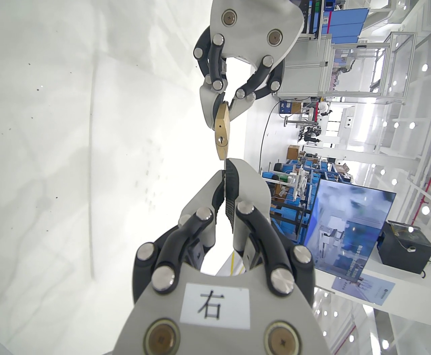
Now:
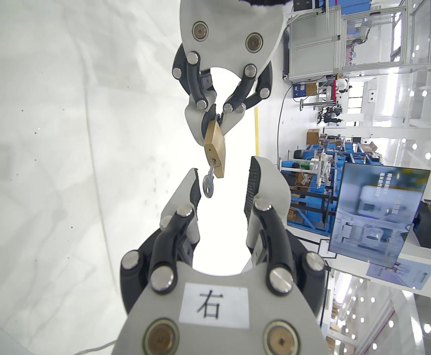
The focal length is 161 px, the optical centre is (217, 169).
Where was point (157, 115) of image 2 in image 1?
[160, 99]
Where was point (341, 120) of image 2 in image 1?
[319, 140]
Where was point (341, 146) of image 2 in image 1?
[317, 164]
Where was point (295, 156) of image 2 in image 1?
[275, 169]
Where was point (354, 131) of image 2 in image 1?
[330, 152]
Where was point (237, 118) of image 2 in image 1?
[245, 106]
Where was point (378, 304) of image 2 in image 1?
[340, 319]
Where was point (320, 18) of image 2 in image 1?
[311, 44]
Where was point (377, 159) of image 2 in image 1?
[349, 180]
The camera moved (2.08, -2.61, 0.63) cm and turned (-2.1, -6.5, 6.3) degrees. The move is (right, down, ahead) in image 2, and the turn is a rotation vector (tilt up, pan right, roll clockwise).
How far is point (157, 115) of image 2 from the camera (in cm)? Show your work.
Match in image 1: (160, 99)
Lens distortion: small
Without the rotation = (160, 99) rotated by (2.1, 6.5, -6.3) degrees = (172, 100)
Shift in x = 172 - 157 = 15 px
Pixels from centre = 172 - 217 = -45 px
Depth = (focal length × move right - pixels from centre × move ahead) / shift = (161 × 2.08 - (-45) × 0.63) / 15 = (334.88 - (-28.35)) / 15 = 363.23 / 15 = 24.2 cm
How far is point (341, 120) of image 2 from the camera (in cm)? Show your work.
Match in image 1: (319, 140)
Lens distortion: small
Without the rotation = (319, 140) rotated by (2.1, 6.5, -6.3) degrees = (343, 118)
Shift in x = 343 - 341 = 2 px, too small to triangulate
Depth by eye ≈ 574.6 cm
